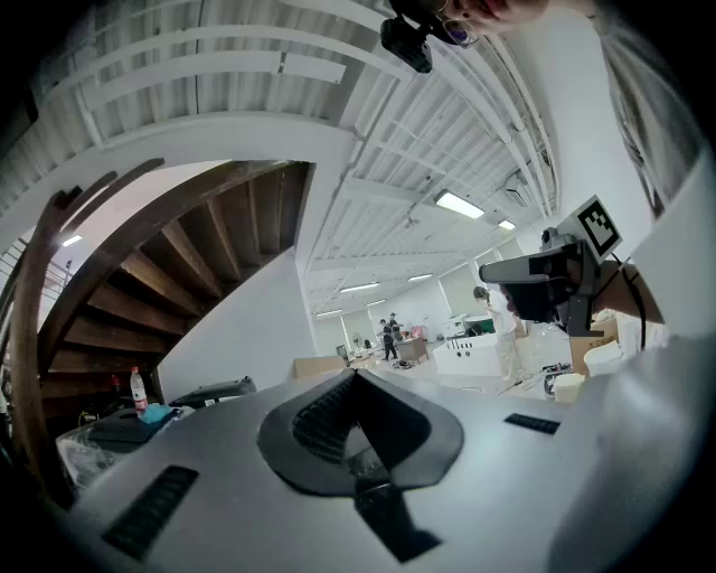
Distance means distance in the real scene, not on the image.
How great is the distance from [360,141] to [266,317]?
1800 millimetres

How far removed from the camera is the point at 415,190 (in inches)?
72.38

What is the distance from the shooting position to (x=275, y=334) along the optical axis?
1686 millimetres

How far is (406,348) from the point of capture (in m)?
4.655

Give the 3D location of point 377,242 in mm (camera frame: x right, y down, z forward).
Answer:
(359, -710, 2717)

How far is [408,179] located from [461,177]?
0.718m

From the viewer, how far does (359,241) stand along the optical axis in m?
2.548

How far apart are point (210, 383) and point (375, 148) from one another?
2651 millimetres

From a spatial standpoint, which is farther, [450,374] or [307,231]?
[450,374]

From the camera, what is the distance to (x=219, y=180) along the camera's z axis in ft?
2.159

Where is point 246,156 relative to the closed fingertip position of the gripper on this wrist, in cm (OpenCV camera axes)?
(-64.3, -80.8, 62.8)

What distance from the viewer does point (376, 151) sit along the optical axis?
48.79 inches

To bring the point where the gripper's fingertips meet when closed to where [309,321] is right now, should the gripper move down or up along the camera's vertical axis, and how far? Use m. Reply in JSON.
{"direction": "down", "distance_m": 0.376}

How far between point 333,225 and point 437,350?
3158mm

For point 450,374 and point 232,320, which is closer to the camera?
point 232,320

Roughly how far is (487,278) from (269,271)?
2.034 metres

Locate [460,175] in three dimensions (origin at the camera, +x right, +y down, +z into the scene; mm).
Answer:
(1252, -1322, 1620)

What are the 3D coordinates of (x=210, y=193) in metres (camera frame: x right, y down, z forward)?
(-0.721, -0.461, 0.625)

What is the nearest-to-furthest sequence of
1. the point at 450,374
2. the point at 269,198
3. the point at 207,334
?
the point at 269,198, the point at 207,334, the point at 450,374

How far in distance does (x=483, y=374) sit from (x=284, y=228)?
3779 mm

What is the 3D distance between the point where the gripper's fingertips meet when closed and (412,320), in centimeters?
637.9

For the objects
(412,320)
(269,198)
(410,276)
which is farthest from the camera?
(412,320)

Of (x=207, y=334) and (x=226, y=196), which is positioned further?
(x=207, y=334)

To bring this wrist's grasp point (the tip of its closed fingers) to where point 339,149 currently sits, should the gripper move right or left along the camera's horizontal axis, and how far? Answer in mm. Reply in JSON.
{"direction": "left", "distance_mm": 113}

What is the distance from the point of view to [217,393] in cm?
89.5

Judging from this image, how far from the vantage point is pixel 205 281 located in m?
1.082

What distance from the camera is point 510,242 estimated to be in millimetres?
3730
